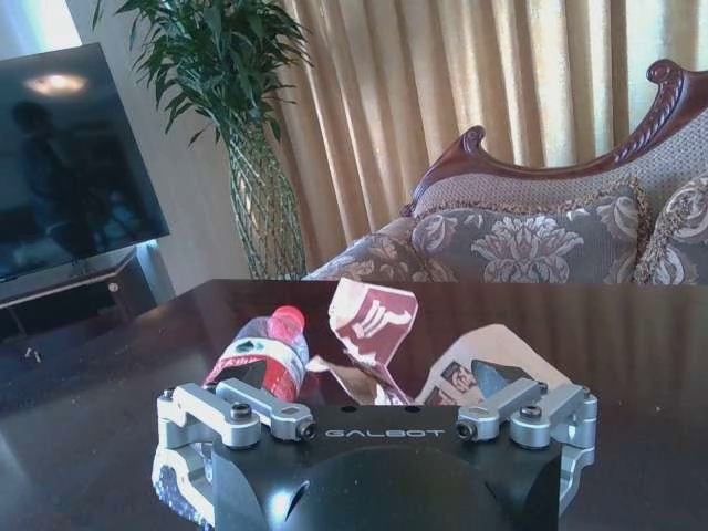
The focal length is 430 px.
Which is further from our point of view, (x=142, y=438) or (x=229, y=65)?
(x=229, y=65)

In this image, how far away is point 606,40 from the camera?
167.1 centimetres

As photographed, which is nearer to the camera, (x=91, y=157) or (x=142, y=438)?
(x=142, y=438)

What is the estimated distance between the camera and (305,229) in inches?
112.66

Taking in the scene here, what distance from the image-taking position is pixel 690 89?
3.982 ft

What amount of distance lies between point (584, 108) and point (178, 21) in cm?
170.7

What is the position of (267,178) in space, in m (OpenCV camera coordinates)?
(-0.379, -0.414, 1.998)

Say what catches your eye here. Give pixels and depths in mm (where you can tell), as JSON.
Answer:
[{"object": "clear bottle", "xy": [263, 350]}, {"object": "white paper wad", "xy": [498, 344], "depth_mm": 296}, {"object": "wrapper wad", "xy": [371, 323]}]

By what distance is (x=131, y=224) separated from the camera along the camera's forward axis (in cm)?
218.6

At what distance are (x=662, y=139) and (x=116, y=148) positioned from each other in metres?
2.228

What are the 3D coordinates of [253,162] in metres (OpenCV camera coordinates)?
(-0.438, -0.489, 1.990)

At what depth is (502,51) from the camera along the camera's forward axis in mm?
1886

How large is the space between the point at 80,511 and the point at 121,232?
215.6cm

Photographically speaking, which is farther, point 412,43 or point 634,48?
point 412,43

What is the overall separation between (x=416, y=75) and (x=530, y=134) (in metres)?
0.624

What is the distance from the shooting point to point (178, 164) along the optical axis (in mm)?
2609

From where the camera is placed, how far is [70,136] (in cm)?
201.8

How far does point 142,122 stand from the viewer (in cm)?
242.6
